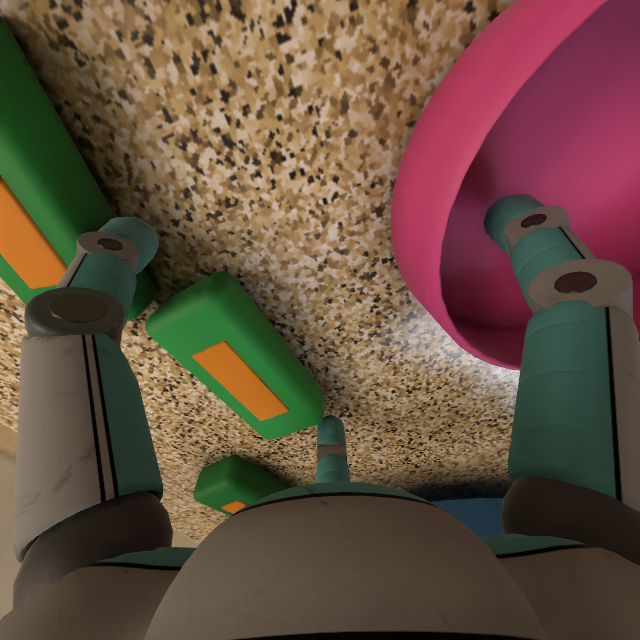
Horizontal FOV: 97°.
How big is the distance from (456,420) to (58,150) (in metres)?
0.322

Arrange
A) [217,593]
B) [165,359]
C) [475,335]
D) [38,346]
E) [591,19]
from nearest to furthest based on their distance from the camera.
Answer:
1. [217,593]
2. [38,346]
3. [591,19]
4. [475,335]
5. [165,359]

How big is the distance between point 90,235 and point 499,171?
0.184 metres

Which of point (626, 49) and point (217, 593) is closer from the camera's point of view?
point (217, 593)

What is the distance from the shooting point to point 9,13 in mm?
107

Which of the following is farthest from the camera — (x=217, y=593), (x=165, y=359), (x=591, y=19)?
(x=165, y=359)

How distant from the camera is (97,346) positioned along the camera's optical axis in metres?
0.073

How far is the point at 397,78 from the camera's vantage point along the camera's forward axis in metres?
0.120

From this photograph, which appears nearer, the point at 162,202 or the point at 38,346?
the point at 38,346

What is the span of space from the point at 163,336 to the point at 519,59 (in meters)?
0.184

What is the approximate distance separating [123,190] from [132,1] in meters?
0.072

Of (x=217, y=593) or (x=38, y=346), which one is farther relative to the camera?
(x=38, y=346)

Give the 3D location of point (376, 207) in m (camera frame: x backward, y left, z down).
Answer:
(-0.150, -0.030, -0.060)

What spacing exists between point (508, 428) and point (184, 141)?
33.8cm

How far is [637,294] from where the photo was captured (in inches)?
6.43

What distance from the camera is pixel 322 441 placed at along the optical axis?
20.3 centimetres

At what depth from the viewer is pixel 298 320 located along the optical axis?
192 mm

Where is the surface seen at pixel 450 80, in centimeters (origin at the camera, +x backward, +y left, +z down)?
(-11.1, -5.2, -9.5)

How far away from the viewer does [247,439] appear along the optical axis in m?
0.271

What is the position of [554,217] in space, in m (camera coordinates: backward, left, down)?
(-0.102, -0.086, -0.037)

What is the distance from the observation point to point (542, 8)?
85 millimetres

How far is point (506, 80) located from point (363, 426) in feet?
0.815

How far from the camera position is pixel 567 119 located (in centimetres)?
12.6
